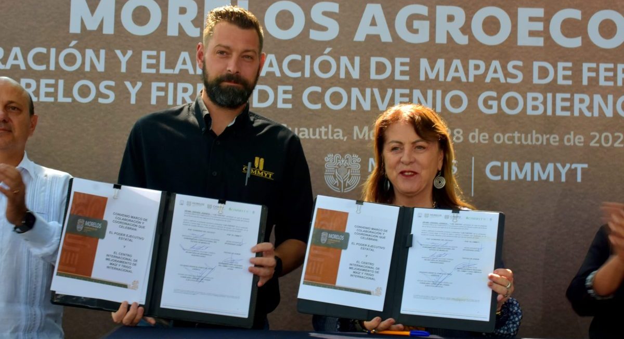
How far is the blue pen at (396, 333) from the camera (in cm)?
197.9
